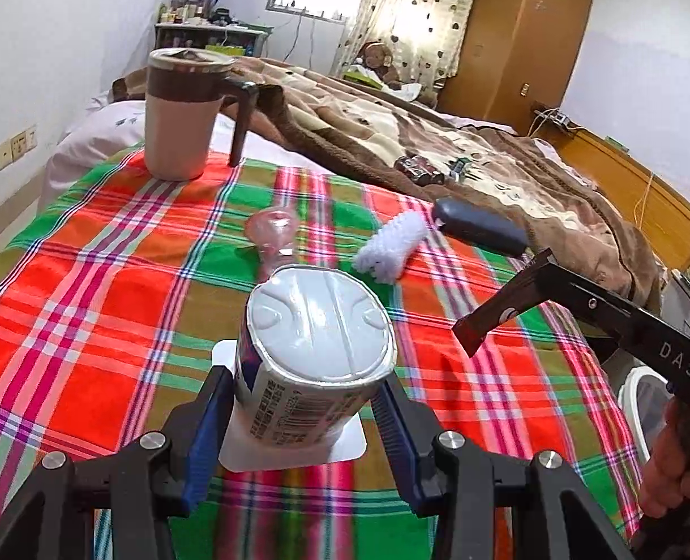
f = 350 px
1. Work out which of the surface at [461, 83] and the surface at [137, 148] is closer to the camera. Return JSON.
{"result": "surface at [137, 148]"}
2. Need depth of the surface at [273, 130] from the camera. Use cm. No need to be exact. Return JSON.
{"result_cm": 69}
3. Give me the depth of the surface at [437, 43]. Use cm. No need to be exact. Return JSON.
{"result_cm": 214}
4. In this picture, how far from the camera is the surface at [42, 141]? Use cm. No need to be exact. Return JSON.
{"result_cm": 89}
5. How far away from the viewer does the surface at [288, 35] sit? Use cm. No need to be exact. Return JSON.
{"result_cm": 207}
6. Can you tell how far the surface at [376, 539] is from the camera? Use cm. No need to be exact. Return JSON.
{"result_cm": 13}
7. Estimate, in the real 3D scene, the distance from the surface at [461, 83] to the surface at [273, 130]. Use cm. No need to be exact. Return JSON.
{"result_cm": 208}
8. From the surface at [288, 35], how far is the surface at [437, 43]? Use cm. No need to be exact. Return JSON.
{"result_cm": 111}
